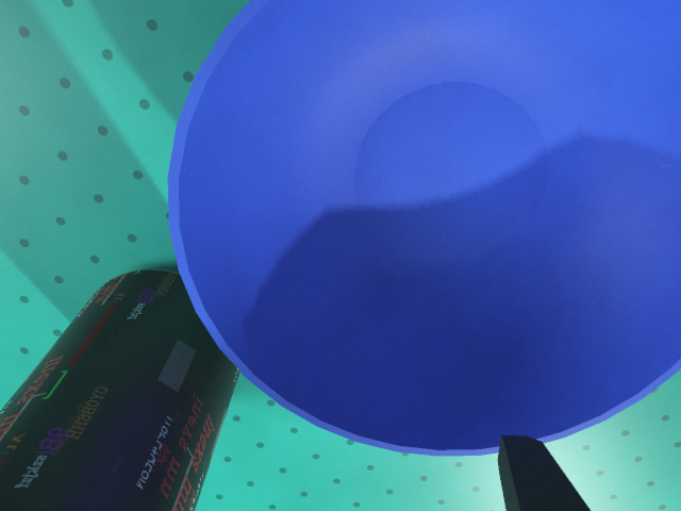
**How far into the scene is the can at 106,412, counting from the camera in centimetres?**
about 17.3 centimeters

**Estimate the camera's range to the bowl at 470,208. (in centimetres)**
about 22.0 centimeters

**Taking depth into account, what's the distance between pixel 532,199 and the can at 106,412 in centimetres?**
about 15.6 centimeters

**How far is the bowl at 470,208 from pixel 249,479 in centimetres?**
about 17.6 centimeters

